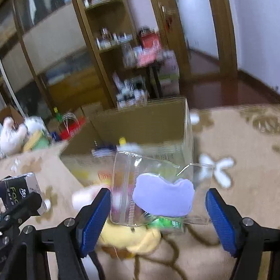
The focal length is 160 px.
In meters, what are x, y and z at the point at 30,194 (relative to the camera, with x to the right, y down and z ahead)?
(-0.112, 0.052, 0.124)

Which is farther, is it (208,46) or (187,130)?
(208,46)

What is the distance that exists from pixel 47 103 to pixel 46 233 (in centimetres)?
172.5

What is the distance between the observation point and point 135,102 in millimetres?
1292

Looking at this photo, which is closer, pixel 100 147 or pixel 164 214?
pixel 164 214

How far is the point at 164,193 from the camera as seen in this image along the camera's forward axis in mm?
98

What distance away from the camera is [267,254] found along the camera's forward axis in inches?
4.65

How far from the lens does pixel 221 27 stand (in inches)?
52.19

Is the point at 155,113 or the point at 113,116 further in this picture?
the point at 113,116

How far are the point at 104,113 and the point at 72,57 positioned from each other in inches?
50.45

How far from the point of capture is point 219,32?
1366mm

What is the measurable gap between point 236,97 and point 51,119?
6.523 ft

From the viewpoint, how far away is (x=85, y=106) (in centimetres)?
139.5

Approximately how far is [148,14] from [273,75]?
4.762 feet

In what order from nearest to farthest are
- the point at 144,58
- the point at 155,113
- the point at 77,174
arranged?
the point at 77,174, the point at 155,113, the point at 144,58

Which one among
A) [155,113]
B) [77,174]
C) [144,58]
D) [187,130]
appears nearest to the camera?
[187,130]

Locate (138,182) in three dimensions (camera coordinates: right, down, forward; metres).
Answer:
(-0.001, 0.028, 0.101)

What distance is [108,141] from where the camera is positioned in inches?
16.40

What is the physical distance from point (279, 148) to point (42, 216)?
23.08 inches

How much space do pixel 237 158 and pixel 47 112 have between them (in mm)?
1900

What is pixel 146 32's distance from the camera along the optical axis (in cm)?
137.1

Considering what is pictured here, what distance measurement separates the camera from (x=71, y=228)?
6.7 centimetres

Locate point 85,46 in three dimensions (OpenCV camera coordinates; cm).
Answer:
(-48.2, -78.8, 111.2)
